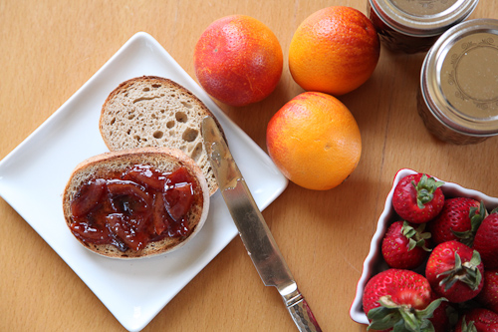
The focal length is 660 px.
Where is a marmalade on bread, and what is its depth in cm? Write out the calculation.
Position in the image: (133, 207)
Edges: (72, 218), (201, 194)
Span in the image = √((201 − 72)² + (218 − 194)²) = 131 px
Actual span ≈ 10.6 cm
Depth = focal length × actual span / span in the image = 660 × 10.6 / 131 = 53.4 cm
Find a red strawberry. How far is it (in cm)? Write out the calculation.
Position in the image: (399, 301)
Edges: (364, 295), (436, 307)
Span in the image = √((436 − 364)² + (307 − 295)²) = 73 px
Actual span ≈ 5.1 cm
Depth = focal length × actual span / span in the image = 660 × 5.1 / 73 = 46.1 cm
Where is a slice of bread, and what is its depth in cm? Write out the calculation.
Position in the image: (125, 164)
Edges: (67, 183), (208, 202)
Span in the image = √((208 − 67)² + (202 − 183)²) = 142 px
Actual span ≈ 11.7 cm
Depth = focal length × actual span / span in the image = 660 × 11.7 / 142 = 54.4 cm
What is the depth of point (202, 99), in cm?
57.8
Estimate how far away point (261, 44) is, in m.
0.527
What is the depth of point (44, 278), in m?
0.587
